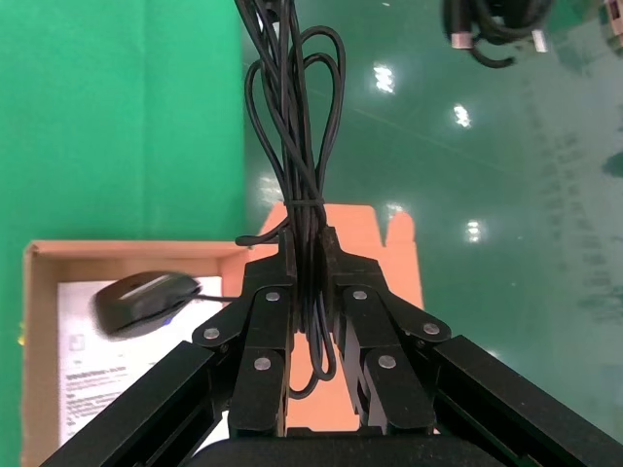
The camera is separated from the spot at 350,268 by 0.131 m.
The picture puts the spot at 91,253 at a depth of 0.316 m.
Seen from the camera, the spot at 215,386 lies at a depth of 0.095 m.
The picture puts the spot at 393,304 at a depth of 0.114 m.
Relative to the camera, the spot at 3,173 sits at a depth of 0.314 m.
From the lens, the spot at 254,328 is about 0.100 m away.
